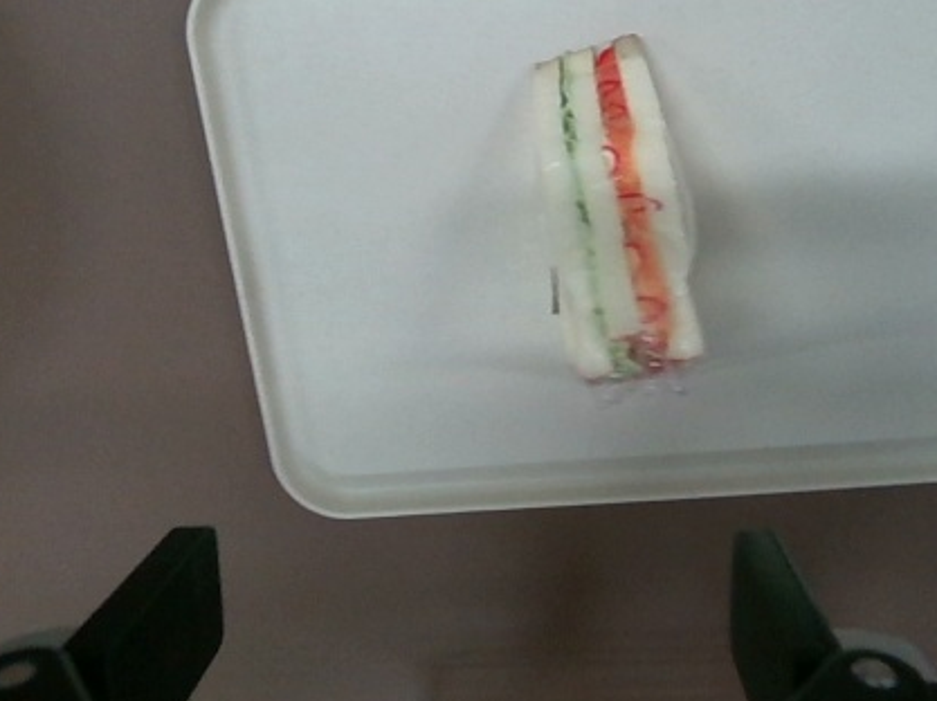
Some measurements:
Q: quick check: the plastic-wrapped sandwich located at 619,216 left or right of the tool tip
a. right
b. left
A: a
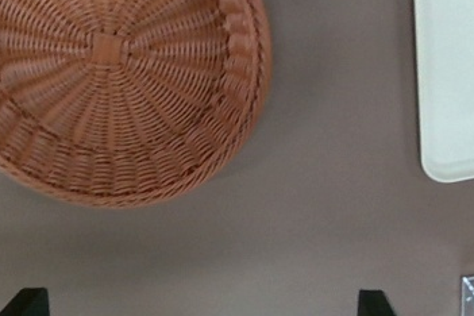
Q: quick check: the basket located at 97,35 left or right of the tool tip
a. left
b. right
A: a
